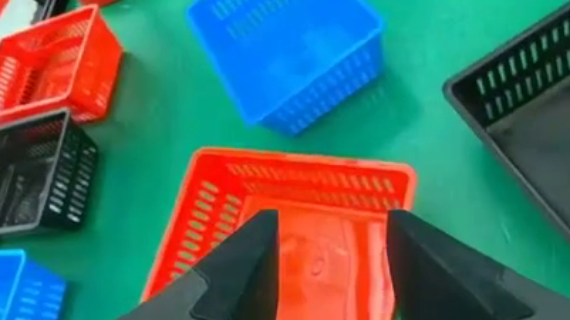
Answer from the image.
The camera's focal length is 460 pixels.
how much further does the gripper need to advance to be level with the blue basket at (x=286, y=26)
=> ~12.9 inches
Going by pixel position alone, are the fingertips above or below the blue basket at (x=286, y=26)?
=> Below
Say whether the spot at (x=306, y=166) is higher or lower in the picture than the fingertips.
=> Higher
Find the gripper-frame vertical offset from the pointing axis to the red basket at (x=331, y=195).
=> Down by 2.9 inches
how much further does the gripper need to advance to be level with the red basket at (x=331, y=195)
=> ~6.9 inches
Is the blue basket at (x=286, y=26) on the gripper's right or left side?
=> Left
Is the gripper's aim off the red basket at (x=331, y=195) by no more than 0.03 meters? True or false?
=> False
